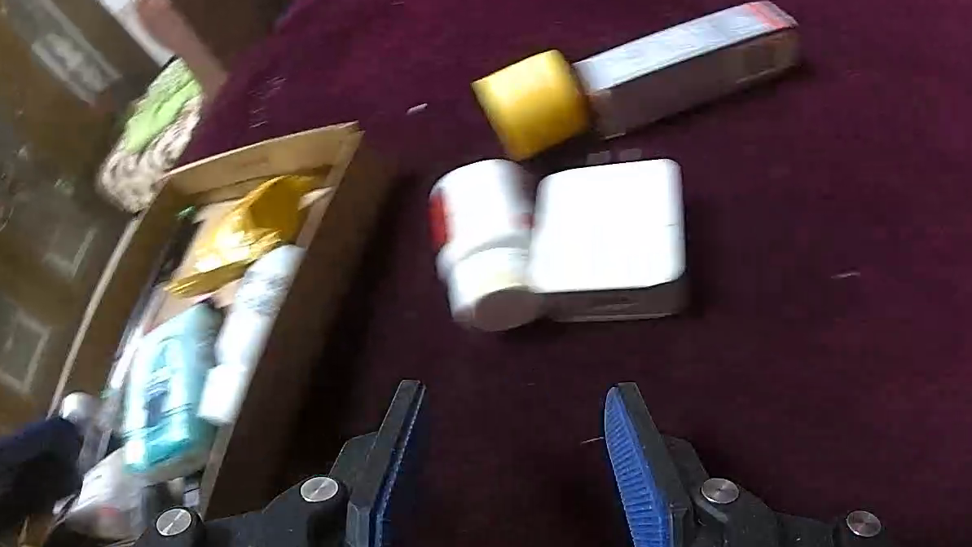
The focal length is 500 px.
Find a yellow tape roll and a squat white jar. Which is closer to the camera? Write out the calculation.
Yellow tape roll: pixel (534, 103), depth ≈ 19.5 cm
Squat white jar: pixel (481, 242), depth ≈ 16.8 cm
Compare the depths: 16.8 < 19.5
Closer to the camera: squat white jar
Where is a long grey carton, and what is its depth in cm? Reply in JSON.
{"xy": [693, 67], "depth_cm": 18.8}
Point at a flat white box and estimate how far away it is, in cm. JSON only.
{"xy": [612, 234], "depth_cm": 15.9}
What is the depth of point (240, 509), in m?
0.15
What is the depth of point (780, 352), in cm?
14.1
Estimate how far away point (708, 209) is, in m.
0.18
